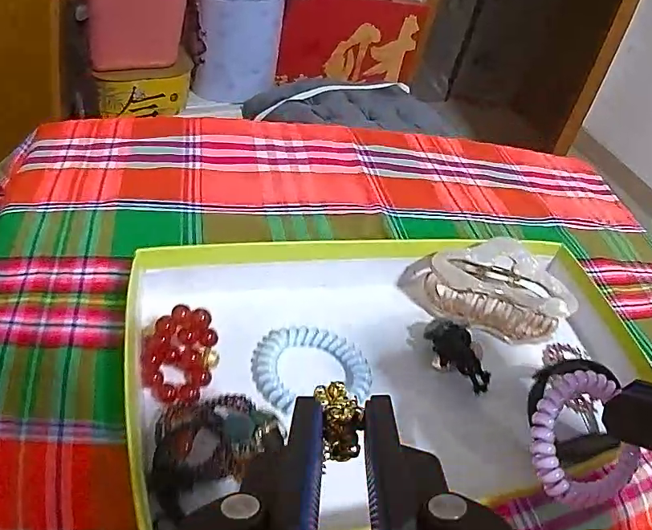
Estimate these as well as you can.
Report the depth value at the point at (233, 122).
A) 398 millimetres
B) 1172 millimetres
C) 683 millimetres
A) 398 millimetres
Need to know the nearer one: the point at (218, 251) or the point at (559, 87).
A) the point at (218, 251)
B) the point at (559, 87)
A) the point at (218, 251)
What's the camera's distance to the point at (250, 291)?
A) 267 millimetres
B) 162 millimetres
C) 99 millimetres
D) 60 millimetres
A) 267 millimetres
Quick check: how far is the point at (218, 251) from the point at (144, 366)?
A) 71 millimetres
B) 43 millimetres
A) 71 millimetres
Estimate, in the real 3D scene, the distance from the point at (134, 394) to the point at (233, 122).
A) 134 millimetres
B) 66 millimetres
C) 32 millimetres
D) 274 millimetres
D) 274 millimetres
